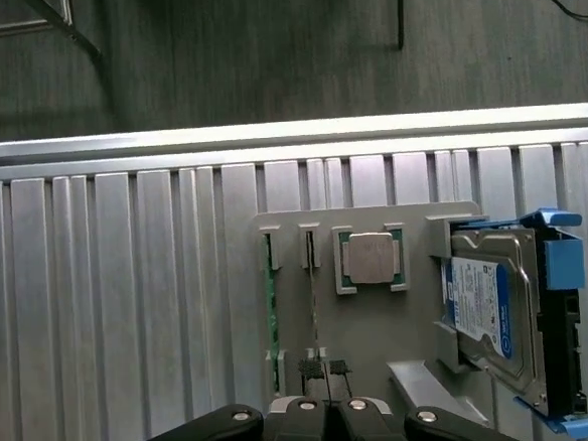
is point (x=520, y=387) closer than 10cm to the camera
Reply YES or NO. NO
Of point (x=544, y=76) and point (x=247, y=323), which has the smaller depth? point (x=247, y=323)
What is the distance between the processor chip at pixel (x=372, y=256) and point (x=576, y=210), measured point to point? In cm, please. Digits only. 20.2
How far are the hard drive at pixel (x=485, y=310) and point (x=278, y=372) from each other? In cm, please. Digits only. 17.5
distance from camera to the hard drive at pixel (x=485, y=310)? In cm, please. Digits only. 26.6
For this image, determine the depth of the holder at pixel (x=387, y=318). In cm, please. Digits only. 35.4
Camera-to-processor chip at pixel (x=372, y=256) range? In cm, please. Digits only. 34.2
